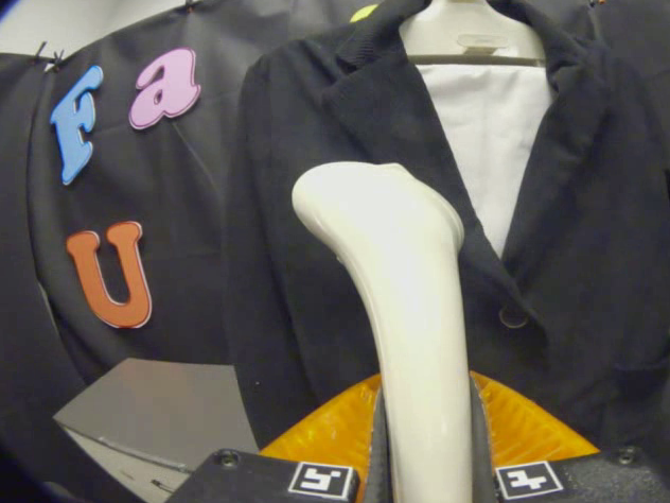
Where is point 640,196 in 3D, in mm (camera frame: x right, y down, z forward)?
(254, -53, 199)

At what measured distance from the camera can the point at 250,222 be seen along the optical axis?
25.1cm

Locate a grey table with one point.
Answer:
(160, 404)

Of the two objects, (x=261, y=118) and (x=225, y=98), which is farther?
(x=225, y=98)

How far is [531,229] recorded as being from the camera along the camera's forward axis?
0.211 meters

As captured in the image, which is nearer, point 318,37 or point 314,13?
point 318,37

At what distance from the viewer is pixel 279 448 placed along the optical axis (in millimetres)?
87

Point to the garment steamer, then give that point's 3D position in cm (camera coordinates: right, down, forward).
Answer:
(409, 330), at (2.6, 3.3, 11.8)

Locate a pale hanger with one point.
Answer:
[465, 23]

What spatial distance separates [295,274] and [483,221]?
5.61 inches

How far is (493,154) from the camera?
0.740 feet

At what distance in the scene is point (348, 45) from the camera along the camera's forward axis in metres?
0.227

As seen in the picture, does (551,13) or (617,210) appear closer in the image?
(617,210)

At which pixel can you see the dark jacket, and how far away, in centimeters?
(594,225), 20.8 centimeters

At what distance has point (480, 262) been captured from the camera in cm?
20.1

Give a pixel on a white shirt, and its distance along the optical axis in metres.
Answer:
(494,140), 0.225 metres

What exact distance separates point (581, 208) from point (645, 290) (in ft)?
0.368

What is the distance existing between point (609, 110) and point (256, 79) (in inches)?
12.18

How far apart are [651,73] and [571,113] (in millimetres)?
714

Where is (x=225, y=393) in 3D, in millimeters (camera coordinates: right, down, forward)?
(-194, 254, 487)

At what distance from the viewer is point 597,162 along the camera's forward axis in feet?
0.668

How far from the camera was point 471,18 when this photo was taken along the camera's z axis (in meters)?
0.230
